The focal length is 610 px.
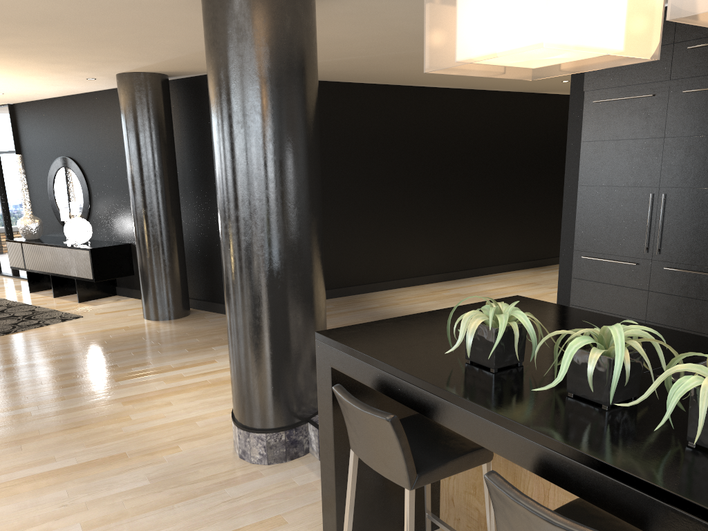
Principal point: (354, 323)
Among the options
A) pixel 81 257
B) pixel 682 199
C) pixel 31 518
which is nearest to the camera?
pixel 31 518

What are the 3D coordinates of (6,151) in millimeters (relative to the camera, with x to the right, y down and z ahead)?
(-5430, -2703, 9540)

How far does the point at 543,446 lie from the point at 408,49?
4912 millimetres

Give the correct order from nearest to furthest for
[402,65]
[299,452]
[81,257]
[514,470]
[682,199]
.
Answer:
1. [514,470]
2. [299,452]
3. [682,199]
4. [402,65]
5. [81,257]

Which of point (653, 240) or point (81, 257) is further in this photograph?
point (81, 257)

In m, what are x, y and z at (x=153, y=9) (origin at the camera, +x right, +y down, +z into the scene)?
(-1.30, -2.04, 3.96)

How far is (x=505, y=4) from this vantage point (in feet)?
5.93

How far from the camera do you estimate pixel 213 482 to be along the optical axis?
137 inches

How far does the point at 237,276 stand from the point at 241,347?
0.41 m

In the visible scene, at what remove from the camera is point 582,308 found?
5124mm

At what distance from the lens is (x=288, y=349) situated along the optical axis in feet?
11.7

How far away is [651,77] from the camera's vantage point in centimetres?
432

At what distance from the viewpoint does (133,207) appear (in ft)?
22.7

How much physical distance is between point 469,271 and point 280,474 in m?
6.46

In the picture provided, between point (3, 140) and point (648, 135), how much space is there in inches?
370

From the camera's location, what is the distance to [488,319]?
1.96 meters

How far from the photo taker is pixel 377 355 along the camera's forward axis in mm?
2192

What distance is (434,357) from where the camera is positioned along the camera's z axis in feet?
7.07

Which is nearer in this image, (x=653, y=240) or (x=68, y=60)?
(x=653, y=240)

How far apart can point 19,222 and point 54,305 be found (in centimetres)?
165

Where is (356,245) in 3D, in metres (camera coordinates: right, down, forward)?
(0.03, -1.06, 8.22)

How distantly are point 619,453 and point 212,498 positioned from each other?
2421 mm

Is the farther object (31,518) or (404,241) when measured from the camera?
(404,241)
